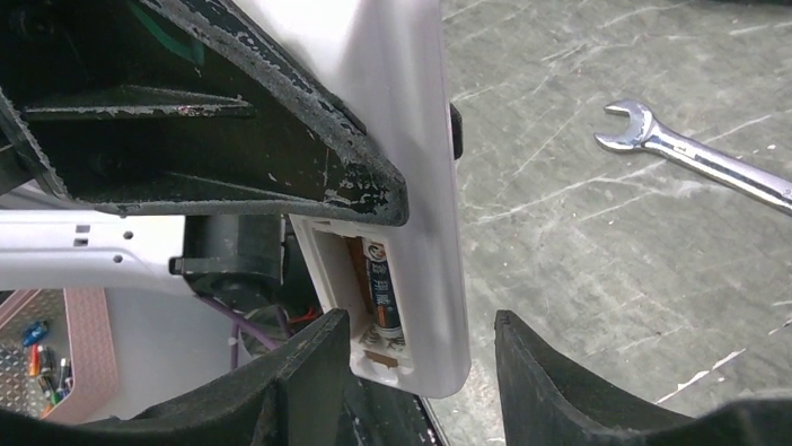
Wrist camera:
How far apart are the jaw tips and the remote control at (x=398, y=112)? Answer: Approx. 0.070 m
